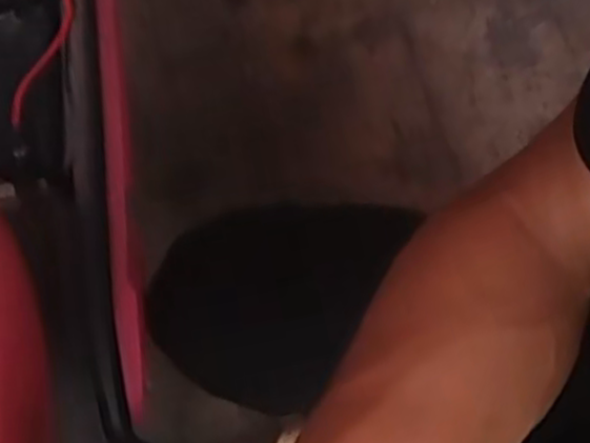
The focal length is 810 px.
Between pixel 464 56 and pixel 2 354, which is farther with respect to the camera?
pixel 464 56

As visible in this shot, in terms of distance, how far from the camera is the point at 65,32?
0.597 metres

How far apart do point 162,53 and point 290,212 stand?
1.276 ft

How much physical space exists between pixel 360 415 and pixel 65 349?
0.888 feet

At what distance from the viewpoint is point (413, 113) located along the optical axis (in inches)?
36.57

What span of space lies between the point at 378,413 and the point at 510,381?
6.2 centimetres

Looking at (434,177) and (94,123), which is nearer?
(94,123)

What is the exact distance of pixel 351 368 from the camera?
328mm

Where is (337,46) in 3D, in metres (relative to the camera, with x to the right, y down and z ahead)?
(0.052, -0.214, 0.974)

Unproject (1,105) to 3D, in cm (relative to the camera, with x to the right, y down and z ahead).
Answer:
(-22.4, -9.0, 63.4)

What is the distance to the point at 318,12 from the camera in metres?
0.988

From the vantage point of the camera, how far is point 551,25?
3.220 feet

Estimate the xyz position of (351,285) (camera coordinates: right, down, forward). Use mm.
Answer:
(44, 48, 617)

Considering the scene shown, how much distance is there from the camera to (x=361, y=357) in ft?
1.075

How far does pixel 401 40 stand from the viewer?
97.9 centimetres

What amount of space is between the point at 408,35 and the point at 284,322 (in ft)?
1.647

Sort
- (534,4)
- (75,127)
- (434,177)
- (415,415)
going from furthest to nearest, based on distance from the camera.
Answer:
(534,4) → (434,177) → (75,127) → (415,415)

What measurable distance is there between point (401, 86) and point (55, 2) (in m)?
0.445

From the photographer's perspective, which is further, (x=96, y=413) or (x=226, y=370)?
(x=226, y=370)

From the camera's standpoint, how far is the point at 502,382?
0.325 meters

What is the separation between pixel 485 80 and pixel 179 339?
20.89 inches

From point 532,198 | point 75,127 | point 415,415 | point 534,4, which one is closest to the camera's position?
point 415,415

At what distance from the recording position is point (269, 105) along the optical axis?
2.999 feet
